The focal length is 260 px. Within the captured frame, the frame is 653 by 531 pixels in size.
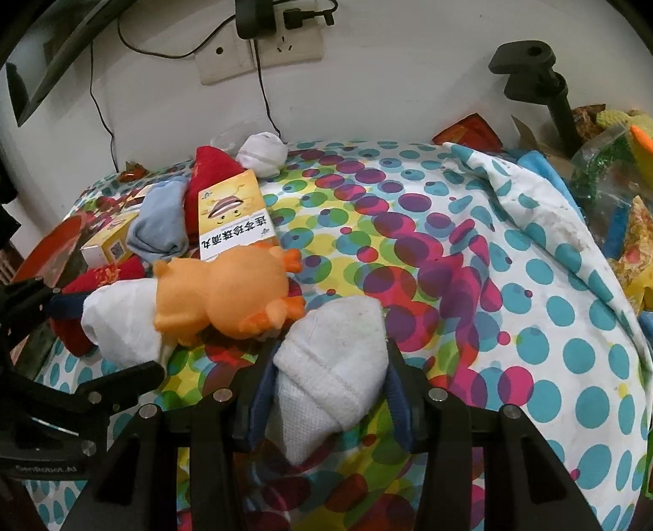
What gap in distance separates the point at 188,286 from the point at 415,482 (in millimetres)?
138

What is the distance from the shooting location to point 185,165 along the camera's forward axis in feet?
1.145

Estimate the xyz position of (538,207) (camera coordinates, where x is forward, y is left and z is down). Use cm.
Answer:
(14.4, -15.8, -4.6)

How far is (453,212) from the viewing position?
0.189 m

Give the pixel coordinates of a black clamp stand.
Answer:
(539, 78)

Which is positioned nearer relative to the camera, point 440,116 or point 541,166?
point 541,166

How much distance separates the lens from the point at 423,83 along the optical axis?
0.234 meters

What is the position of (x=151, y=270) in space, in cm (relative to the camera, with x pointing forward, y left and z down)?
(17.8, 14.2, 0.3)

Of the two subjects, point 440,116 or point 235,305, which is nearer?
point 235,305

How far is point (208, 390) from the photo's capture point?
118 millimetres

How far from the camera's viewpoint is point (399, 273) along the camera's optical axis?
15.6 centimetres

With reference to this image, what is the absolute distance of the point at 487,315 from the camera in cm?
12.7

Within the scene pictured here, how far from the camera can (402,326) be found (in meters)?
0.131

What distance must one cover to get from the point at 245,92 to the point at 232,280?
0.292 metres

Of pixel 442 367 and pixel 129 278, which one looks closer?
pixel 442 367

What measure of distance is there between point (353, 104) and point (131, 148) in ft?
1.334

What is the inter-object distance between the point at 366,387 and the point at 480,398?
0.207 ft

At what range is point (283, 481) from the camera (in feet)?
0.276
